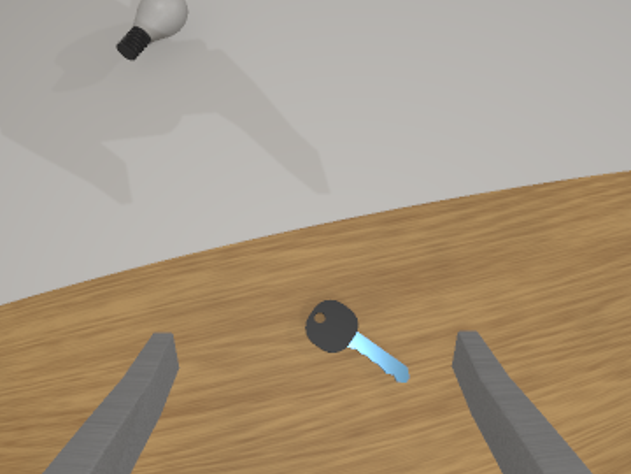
**Question:** From the tips of the fingers, how far forward along the approach axis is pixel (556, 34)? Give it in centimeters. A rough figure will do. Don't use digits.
**Answer:** fourteen centimetres

**Question:** Teleop check — nudging the hand 8 centimetres forward, would it still be short of the key? (yes/no)
**Answer:** no

**Question:** How far do the arm's fingertips sit from the bulb? Give it in centimeters. A rough figure will do. Don't use digits.
**Answer:** sixteen centimetres

**Question:** The gripper needs to line up with pixel (556, 34); what side-to-side move does that take? Give it in centimeters. A rough figure will do. Don't use digits.
**Answer:** right: thirteen centimetres

